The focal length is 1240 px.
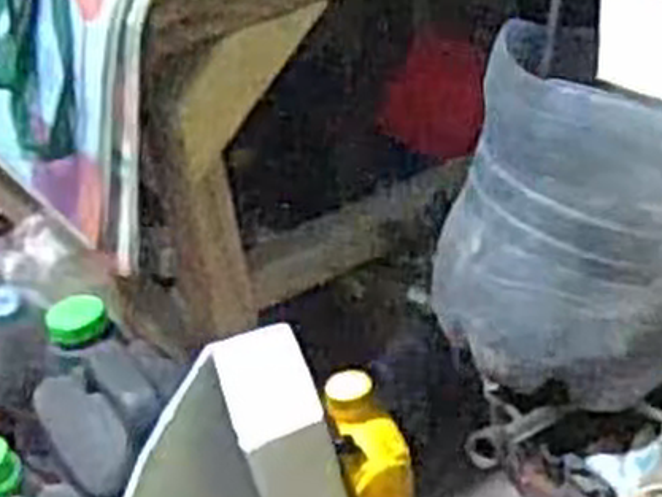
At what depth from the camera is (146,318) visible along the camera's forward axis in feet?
3.71

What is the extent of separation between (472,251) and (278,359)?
190 mm

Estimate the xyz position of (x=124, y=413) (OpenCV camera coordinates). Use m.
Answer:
(-0.149, 0.121, 0.937)

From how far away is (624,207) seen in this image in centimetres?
92.9

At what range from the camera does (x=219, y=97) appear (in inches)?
37.68

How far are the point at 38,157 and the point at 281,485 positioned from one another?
0.34m

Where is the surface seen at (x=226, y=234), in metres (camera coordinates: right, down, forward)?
(-0.084, -0.012, 1.029)

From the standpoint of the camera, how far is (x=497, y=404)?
1029 millimetres

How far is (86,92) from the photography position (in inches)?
37.31

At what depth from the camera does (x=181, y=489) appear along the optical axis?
0.89m

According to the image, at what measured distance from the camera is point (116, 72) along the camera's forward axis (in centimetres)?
91.3

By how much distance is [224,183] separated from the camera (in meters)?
1.00

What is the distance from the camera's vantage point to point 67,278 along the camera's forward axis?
3.651 feet

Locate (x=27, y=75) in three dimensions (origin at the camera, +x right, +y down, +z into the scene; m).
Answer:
(-0.236, -0.137, 1.013)
